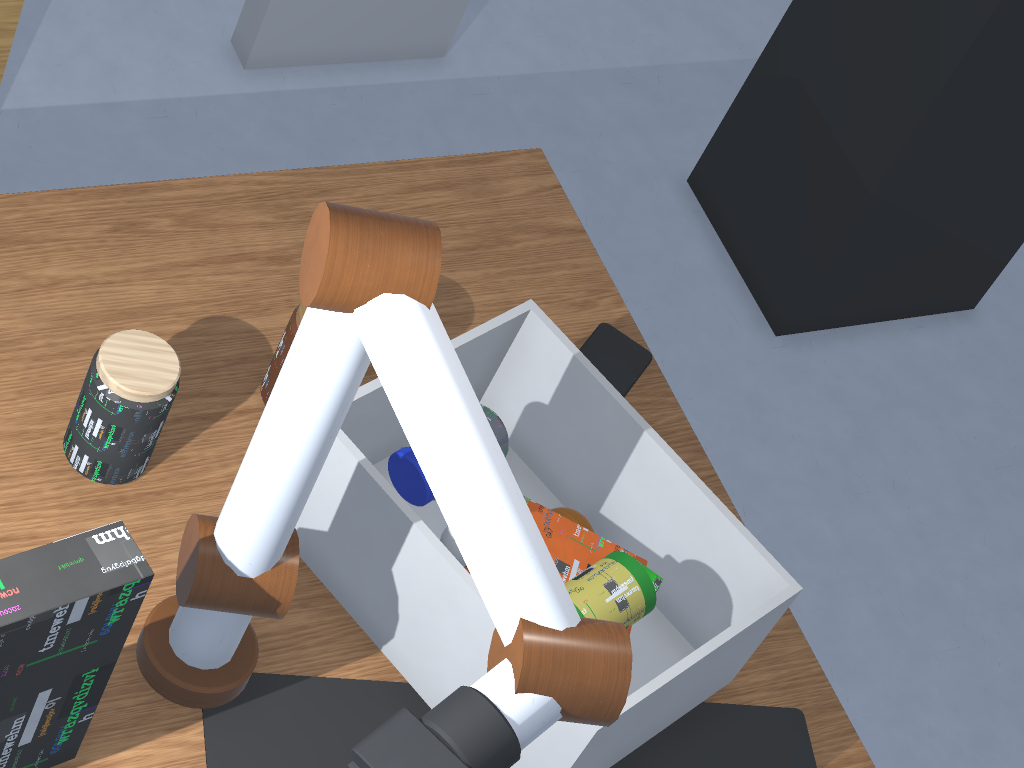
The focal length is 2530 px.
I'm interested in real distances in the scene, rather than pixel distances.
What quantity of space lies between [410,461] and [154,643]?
0.296 metres

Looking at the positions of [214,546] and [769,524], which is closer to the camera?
[214,546]

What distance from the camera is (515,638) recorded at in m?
1.942

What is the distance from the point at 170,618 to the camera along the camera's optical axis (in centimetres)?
231.7

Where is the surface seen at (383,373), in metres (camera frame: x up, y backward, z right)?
(0.008, -1.945, -0.099)

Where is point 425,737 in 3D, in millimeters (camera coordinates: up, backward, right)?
(-267, -1909, -65)

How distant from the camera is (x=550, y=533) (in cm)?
245.5

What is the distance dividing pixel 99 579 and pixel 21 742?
22.3 cm

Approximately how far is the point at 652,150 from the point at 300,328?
2407mm

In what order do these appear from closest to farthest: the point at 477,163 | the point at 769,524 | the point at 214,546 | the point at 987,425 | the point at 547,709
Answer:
the point at 547,709 → the point at 214,546 → the point at 477,163 → the point at 769,524 → the point at 987,425

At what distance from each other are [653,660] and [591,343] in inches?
15.95

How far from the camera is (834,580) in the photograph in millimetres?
3876

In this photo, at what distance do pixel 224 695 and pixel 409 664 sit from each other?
7.53 inches

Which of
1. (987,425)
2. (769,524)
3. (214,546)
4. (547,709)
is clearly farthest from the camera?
(987,425)

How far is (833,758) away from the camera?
2.536 meters

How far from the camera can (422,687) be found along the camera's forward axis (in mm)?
2396

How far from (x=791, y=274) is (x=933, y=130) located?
1.285 feet

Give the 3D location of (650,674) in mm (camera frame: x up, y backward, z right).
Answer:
(-289, -2513, 138)

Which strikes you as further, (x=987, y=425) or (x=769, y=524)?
(x=987, y=425)

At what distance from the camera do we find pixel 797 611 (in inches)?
150.02

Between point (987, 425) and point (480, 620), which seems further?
point (987, 425)

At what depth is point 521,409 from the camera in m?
2.600

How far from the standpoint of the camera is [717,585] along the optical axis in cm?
249.4
